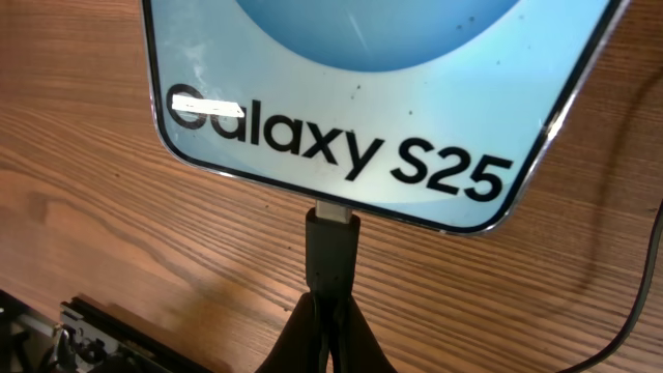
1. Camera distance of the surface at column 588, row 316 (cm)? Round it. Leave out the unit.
22
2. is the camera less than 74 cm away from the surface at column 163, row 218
Yes
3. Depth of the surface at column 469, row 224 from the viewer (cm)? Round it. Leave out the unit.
6
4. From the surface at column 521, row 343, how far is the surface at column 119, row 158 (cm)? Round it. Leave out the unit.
43
